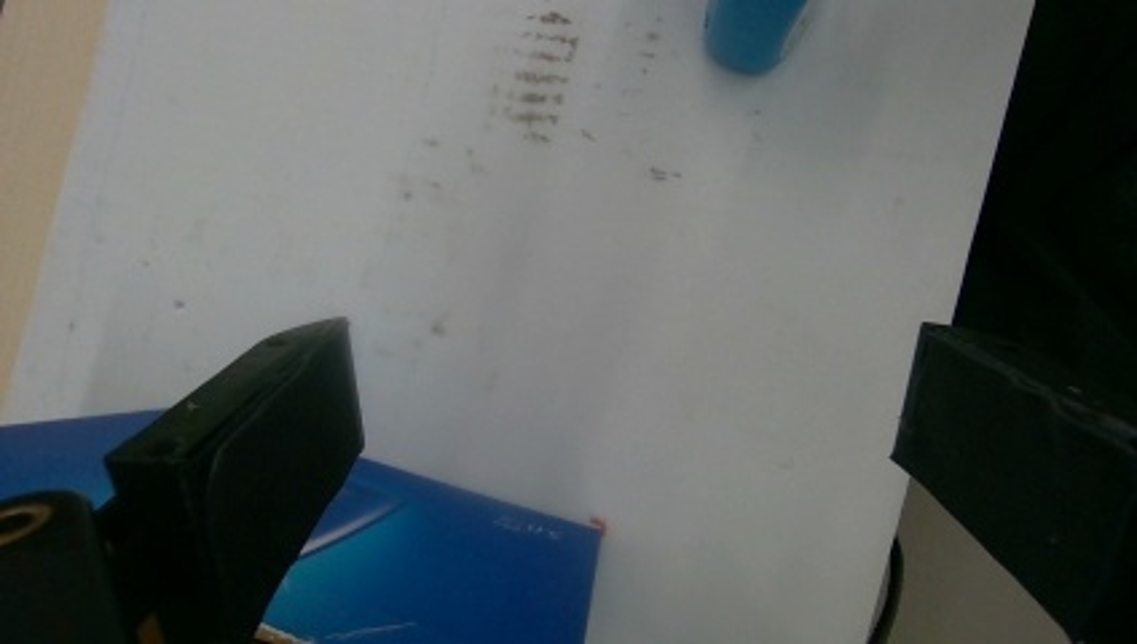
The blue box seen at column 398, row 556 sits 8.4 inches from the camera.
